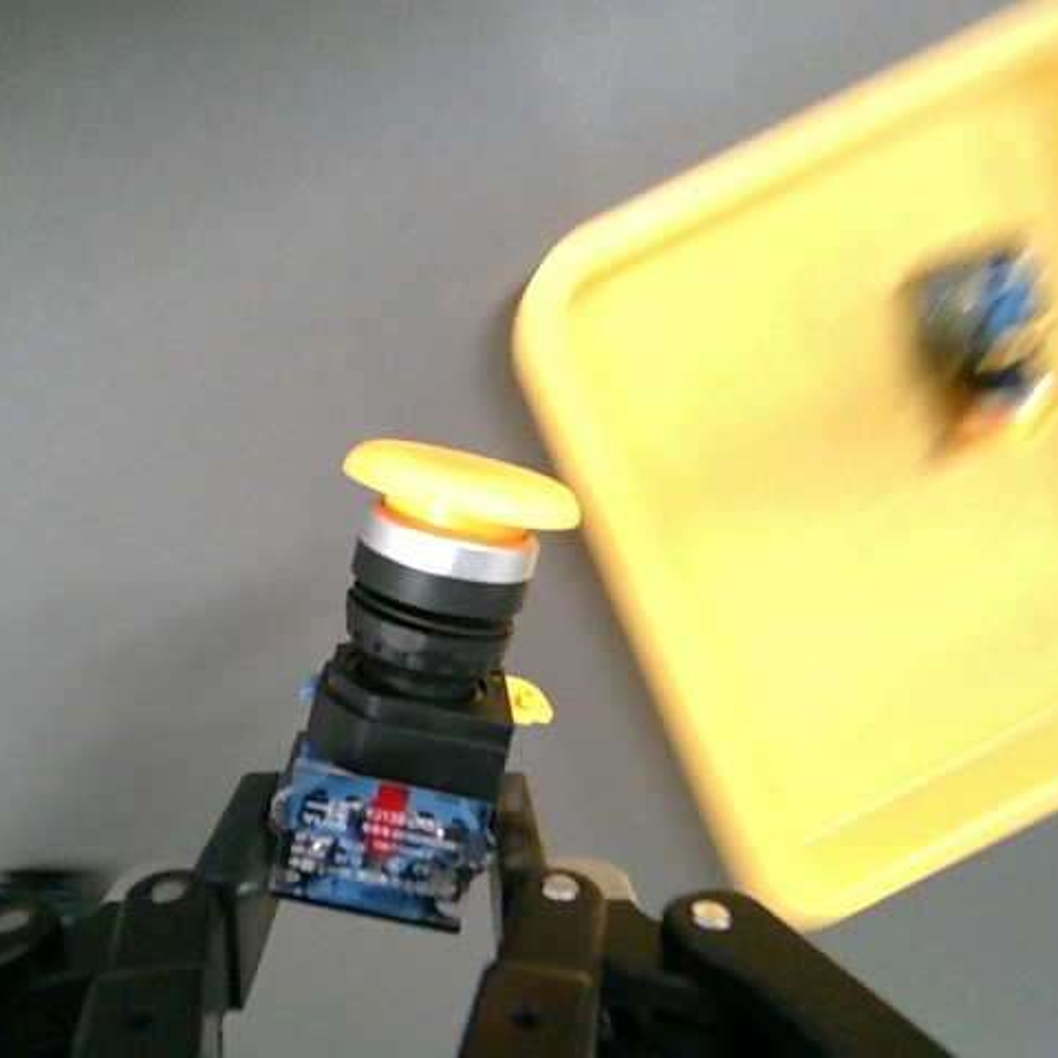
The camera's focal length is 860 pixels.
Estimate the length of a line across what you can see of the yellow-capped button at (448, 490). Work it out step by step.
True size ≈ 4.0 cm
Edges: (344, 465), (577, 523)
Size in the image = sqrt((577 - 344)^2 + (523 - 465)^2) = 240 px
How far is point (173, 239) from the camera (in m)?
0.32
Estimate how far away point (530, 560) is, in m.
0.14
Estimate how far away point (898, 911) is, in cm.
43.9
